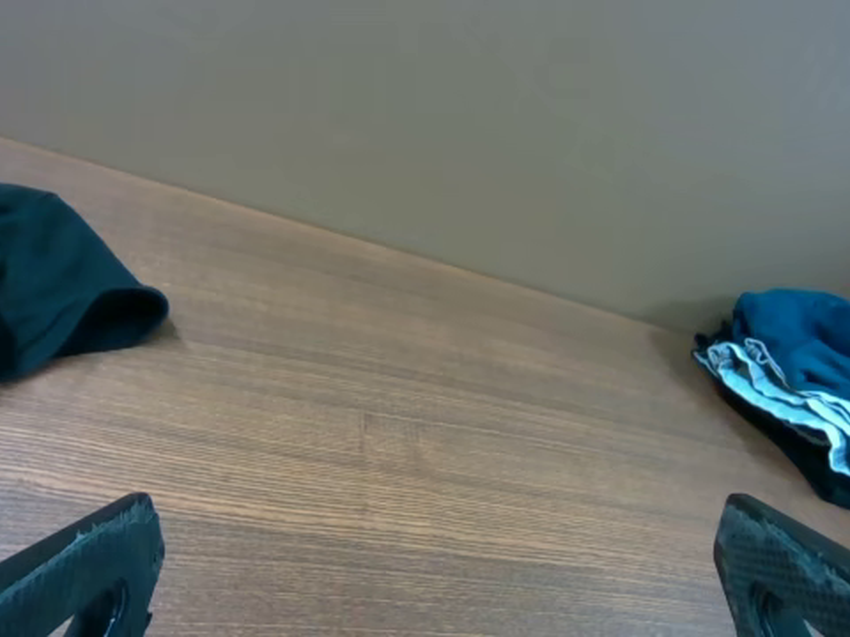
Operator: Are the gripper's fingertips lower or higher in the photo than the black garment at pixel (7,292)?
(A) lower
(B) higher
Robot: A
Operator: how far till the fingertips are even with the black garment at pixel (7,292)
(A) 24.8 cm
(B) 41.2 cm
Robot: A
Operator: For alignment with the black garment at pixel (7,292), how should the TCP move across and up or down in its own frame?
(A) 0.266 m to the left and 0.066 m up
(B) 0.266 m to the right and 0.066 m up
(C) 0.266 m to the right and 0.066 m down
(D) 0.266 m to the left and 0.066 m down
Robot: D
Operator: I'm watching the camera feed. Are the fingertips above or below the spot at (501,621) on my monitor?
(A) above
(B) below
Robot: A
